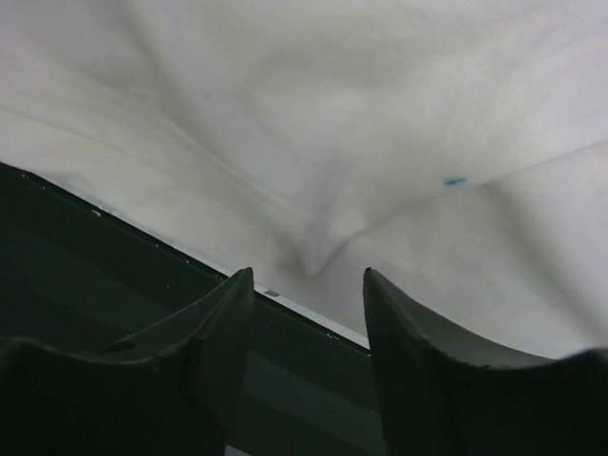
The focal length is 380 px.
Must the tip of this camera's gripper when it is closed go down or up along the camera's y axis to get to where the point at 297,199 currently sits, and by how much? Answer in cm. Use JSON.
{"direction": "up", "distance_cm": 3.3}

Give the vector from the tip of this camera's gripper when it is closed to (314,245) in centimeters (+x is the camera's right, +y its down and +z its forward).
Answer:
(0.3, -1.2, 2.8)

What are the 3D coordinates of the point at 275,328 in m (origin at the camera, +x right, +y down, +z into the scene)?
(-0.019, 0.050, 0.199)

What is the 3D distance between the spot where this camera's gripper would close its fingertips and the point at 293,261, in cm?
3.4

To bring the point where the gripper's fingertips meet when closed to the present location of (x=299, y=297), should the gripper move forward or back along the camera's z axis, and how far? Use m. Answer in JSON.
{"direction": "forward", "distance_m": 0.042}

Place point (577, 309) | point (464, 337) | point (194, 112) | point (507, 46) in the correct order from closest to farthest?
1. point (464, 337)
2. point (507, 46)
3. point (194, 112)
4. point (577, 309)

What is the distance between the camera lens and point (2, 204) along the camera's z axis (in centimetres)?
18.1

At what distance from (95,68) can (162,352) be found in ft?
0.45

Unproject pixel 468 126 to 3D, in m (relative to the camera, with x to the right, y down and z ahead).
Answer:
(0.062, -0.042, 0.147)

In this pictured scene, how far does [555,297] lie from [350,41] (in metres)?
0.15

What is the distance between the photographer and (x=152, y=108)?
0.15m

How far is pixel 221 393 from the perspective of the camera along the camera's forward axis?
0.307 ft

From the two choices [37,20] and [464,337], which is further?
[37,20]

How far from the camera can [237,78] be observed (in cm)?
14.7

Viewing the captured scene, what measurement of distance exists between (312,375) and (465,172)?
13.5cm

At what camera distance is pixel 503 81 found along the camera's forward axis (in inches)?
5.46

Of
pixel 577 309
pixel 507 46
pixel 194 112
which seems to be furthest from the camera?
pixel 577 309

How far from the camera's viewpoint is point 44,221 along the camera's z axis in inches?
7.20

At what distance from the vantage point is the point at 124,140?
0.534ft

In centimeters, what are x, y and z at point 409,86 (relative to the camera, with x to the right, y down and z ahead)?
(3.8, -5.6, 14.3)

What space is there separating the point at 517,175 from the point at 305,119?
0.09 metres

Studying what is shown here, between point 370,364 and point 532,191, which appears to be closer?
point 532,191

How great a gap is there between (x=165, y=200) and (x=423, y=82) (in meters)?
0.12

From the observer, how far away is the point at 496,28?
131 millimetres

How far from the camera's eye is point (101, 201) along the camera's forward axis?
0.18m

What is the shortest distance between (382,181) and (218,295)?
0.284ft
